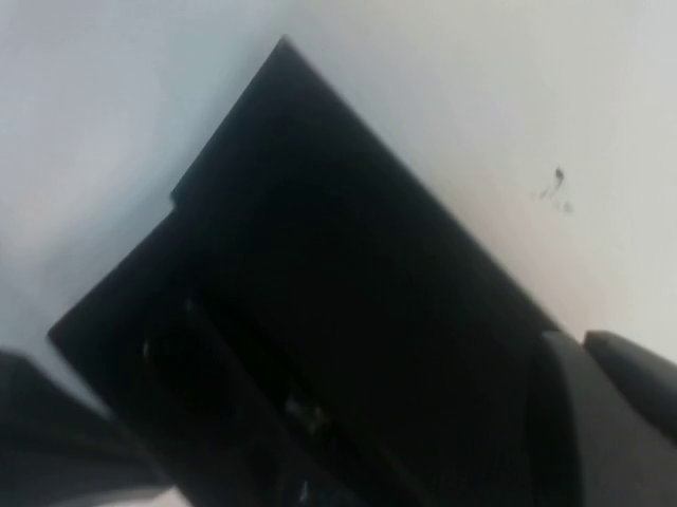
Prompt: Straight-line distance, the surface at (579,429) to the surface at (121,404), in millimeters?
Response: Just about 208 millimetres.

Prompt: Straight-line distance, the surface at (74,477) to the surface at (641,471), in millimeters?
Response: Just about 200 millimetres.

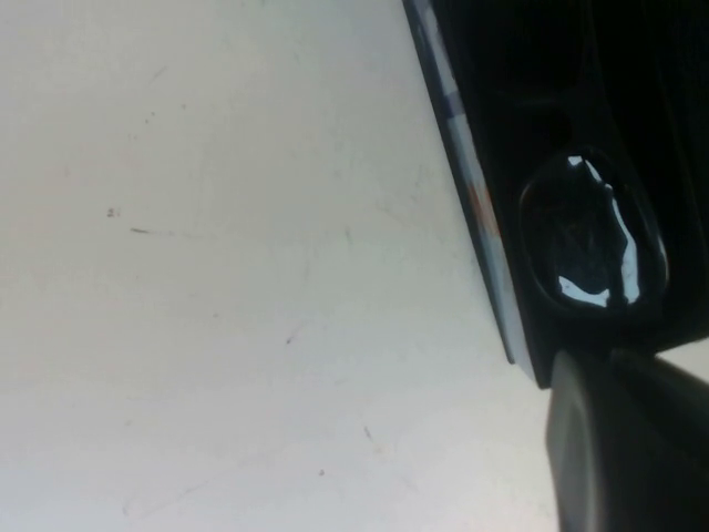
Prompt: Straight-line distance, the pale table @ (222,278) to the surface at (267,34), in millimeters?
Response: Just about 87 millimetres.

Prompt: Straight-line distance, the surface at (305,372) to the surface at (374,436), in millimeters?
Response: Just about 36 millimetres.

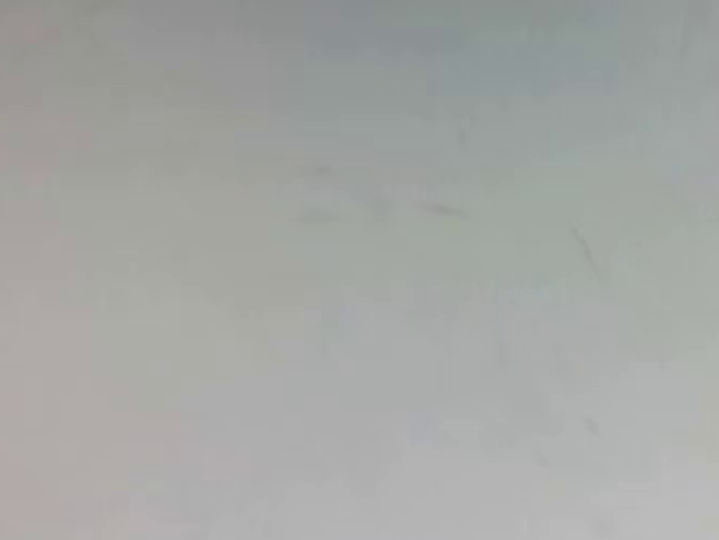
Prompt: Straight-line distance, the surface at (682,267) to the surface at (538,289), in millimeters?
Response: Just about 27 millimetres.

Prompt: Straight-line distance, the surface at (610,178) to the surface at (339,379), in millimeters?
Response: Just about 62 millimetres.

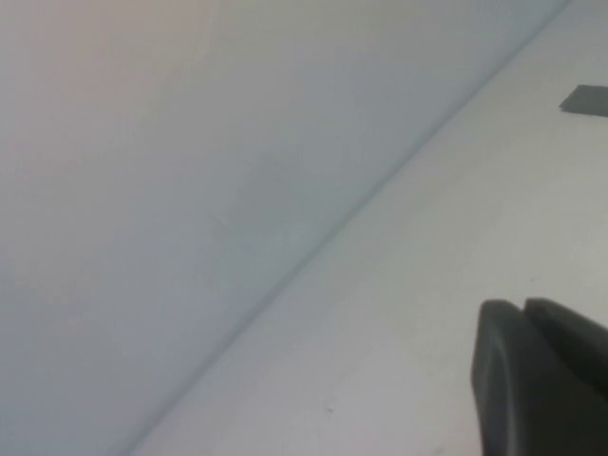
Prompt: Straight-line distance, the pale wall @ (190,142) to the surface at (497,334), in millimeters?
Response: Just about 624 millimetres.

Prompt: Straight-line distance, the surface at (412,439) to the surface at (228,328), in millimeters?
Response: Just about 399 millimetres.

